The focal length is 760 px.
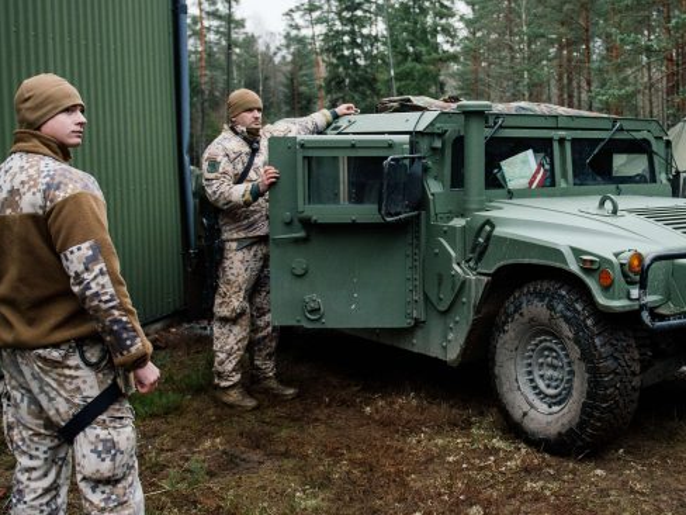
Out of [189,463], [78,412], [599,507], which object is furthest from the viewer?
[189,463]

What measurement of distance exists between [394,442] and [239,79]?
43.4 metres

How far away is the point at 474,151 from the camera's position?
14.7 ft

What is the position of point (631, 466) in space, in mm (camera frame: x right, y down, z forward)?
(1502, 1088, 3799)

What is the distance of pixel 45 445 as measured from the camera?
2742 millimetres

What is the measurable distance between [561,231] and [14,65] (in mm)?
4079

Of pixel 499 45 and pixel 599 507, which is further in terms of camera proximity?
pixel 499 45

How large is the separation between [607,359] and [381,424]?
5.12ft

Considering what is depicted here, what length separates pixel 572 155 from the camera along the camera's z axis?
4897 mm

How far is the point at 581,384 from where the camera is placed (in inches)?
148

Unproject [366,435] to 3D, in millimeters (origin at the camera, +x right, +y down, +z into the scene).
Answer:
(148, 1038, 4475)

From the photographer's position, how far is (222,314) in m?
5.16

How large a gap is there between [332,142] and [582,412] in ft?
6.90

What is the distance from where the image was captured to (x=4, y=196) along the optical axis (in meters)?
2.60

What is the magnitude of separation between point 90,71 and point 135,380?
4.59 metres

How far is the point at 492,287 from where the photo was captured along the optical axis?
4.32 metres

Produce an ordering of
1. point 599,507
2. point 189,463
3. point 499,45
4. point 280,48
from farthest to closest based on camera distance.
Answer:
point 280,48, point 499,45, point 189,463, point 599,507

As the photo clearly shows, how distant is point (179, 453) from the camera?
4.38 meters

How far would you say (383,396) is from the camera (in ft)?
17.0

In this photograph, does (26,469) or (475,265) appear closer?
(26,469)

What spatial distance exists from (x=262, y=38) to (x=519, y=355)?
60.9m

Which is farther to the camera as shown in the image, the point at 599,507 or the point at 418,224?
the point at 418,224

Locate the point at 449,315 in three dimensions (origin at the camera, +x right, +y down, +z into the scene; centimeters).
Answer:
(65, 35, 456)
